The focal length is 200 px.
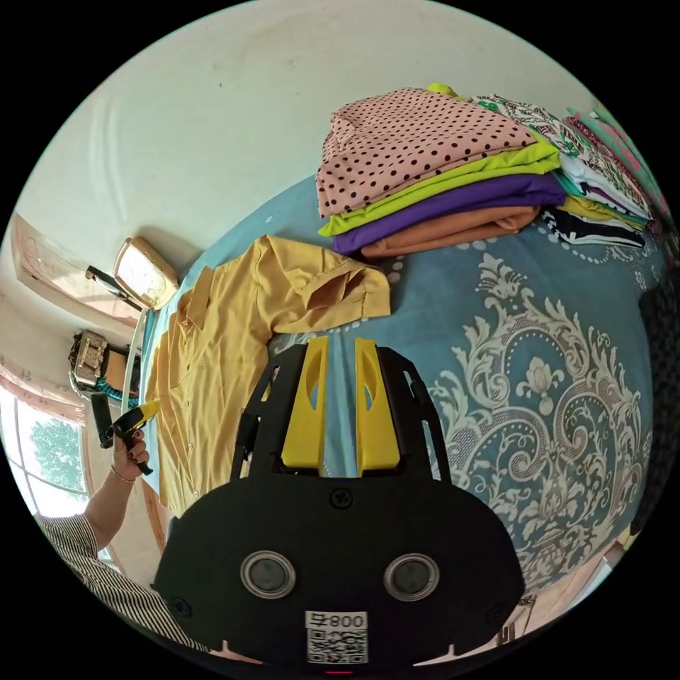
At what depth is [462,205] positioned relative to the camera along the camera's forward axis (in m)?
0.139

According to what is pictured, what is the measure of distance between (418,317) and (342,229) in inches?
5.26

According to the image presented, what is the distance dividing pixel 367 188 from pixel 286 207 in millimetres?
346

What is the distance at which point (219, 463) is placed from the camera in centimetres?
27.0

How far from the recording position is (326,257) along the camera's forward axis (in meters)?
0.272

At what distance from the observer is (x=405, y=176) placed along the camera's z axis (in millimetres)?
139

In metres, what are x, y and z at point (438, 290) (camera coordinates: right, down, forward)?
(0.113, -0.061, 0.202)

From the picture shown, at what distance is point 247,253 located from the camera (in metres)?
0.378

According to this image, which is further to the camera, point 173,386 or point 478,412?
point 173,386

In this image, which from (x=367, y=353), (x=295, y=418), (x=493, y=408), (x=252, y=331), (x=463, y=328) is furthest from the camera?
(x=252, y=331)

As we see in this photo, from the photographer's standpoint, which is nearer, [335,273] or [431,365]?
[431,365]

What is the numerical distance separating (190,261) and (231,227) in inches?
10.61

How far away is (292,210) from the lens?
0.390m

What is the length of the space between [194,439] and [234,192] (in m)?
0.664

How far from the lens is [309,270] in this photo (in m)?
0.276

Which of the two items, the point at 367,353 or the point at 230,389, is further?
the point at 230,389

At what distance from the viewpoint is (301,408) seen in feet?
0.248

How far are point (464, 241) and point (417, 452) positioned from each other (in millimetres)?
245

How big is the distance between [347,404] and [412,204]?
0.224m

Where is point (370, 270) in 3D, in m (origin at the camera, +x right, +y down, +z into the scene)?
(0.039, -0.091, 0.230)

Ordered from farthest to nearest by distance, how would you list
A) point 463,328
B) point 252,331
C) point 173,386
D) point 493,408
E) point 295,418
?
point 173,386
point 252,331
point 463,328
point 493,408
point 295,418

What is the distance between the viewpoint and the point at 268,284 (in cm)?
32.1

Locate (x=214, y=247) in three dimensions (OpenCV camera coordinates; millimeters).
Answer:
(-434, -339, 564)
